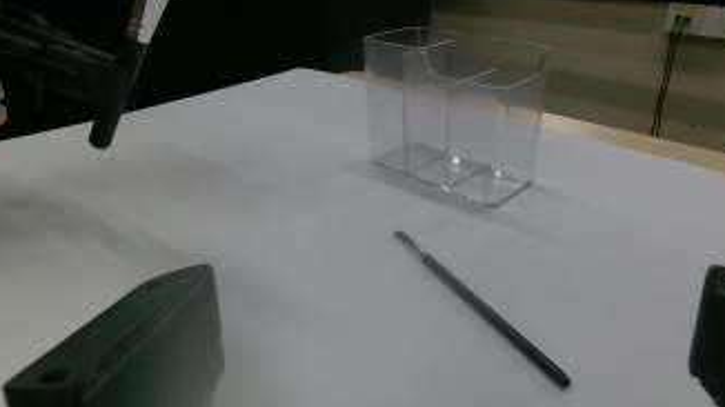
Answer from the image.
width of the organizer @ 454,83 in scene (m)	0.13
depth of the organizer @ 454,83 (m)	0.31
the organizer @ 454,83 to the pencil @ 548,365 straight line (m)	0.19
